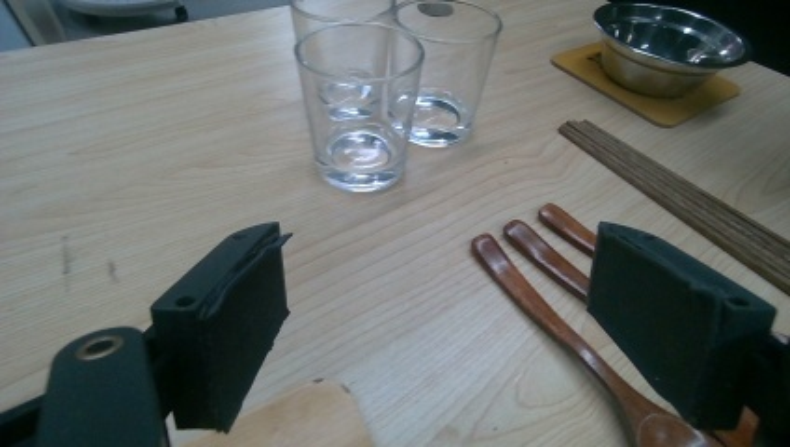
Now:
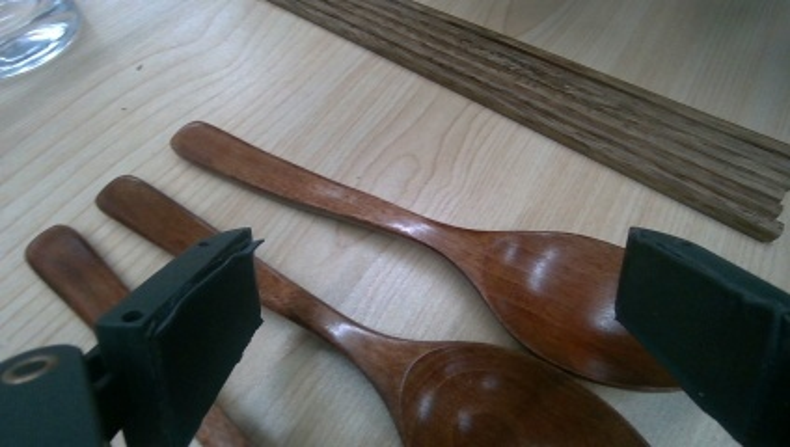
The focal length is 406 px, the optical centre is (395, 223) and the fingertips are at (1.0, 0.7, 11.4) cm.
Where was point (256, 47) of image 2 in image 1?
[573, 171]
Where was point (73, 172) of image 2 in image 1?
[478, 208]
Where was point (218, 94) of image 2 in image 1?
[554, 191]
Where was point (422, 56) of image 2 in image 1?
[684, 209]
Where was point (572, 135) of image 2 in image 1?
out of view
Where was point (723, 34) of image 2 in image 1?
out of view
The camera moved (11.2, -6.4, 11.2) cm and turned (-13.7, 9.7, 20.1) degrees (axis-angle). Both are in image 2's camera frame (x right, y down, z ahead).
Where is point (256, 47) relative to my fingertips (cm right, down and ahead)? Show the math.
Same point in image 1: (573, 171)
Lens distortion: small
With the camera's turn undone = (573, 171) rotated by (13.7, -9.7, -20.1) degrees = (462, 26)
Shift in x = 462 - 256 = 206 px
Pixels from centre = 462 - 395 = 67 px
Depth = (focal length · move right - pixels from centre · move ahead) / shift = (406 · 11.2 - 67 · 11.2) / 206 = (4547.2 - 750.4) / 206 = 3796.8 / 206 = 18.4 cm
Right of the camera ≈ -6.4 cm
Down from the camera ≈ -8.1 cm
Offset = (right, down, depth) - fingertips = (-6.4, -8.1, 18.4) - (1.0, 0.7, 11.4) = (-7.4, -8.8, 7.0) cm
Between the fingers? no
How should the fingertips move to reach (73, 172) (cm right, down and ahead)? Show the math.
Same point in image 1: (478, 208)
Lens distortion: small
With the camera's turn undone = (478, 208) rotated by (13.7, -9.7, -20.1) degrees = (384, 94)
Shift in x = 384 - 73 = 311 px
Pixels from centre = 384 - 395 = -11 px
Depth = (focal length · move right - pixels from centre · move ahead) / shift = (406 · 11.2 - (-11) · 11.2) / 311 = (4547.2 - (-123.2)) / 311 = 4670.4 / 311 = 15.0 cm
Right of the camera = (x - centre x) · depth / focal length = (73 - 395) · 15.0 / 406 = -11.9 cm
Down from the camera = (y - centre y) · depth / focal length = (172 - 223) · 15.0 / 406 = -1.9 cm
Offset = (right, down, depth) - fingertips = (-11.9, -1.9, 15.0) - (1.0, 0.7, 11.4) = (-12.9, -2.6, 3.6) cm
Between the fingers? no
